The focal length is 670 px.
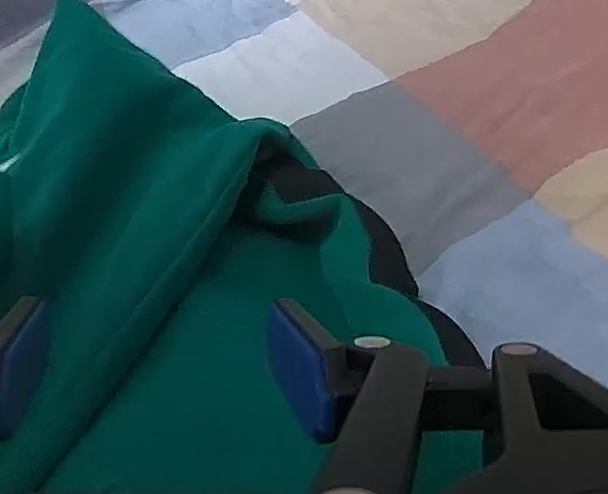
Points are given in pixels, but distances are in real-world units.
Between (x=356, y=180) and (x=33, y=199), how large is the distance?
0.567ft

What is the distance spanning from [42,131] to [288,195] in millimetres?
142

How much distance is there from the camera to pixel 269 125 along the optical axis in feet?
1.130

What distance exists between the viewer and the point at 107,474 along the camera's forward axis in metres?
0.234

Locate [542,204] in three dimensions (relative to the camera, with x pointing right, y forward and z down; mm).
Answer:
(113, 302, -17)

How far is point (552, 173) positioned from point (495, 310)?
0.293ft

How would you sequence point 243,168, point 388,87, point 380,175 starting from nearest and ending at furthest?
point 243,168
point 380,175
point 388,87

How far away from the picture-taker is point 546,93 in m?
0.367

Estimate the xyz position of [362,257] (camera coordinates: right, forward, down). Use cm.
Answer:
(2.3, 26.2, 0.4)

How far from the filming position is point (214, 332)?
0.276 m

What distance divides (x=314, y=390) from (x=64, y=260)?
0.232 meters

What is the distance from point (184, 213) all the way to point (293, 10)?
34.8cm

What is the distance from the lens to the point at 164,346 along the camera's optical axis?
278 mm

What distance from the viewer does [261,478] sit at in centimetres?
21.5

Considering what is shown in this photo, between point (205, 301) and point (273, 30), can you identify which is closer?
point (205, 301)

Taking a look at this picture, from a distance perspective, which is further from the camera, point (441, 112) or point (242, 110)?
point (242, 110)

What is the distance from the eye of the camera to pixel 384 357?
0.099 metres

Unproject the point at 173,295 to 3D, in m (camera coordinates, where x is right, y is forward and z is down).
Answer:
(-0.057, 0.291, 0.022)

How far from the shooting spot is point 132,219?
0.318 metres

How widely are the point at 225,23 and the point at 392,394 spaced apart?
57.8cm

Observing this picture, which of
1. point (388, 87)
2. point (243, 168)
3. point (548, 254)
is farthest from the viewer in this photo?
point (388, 87)

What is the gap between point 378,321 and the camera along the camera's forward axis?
23.1cm
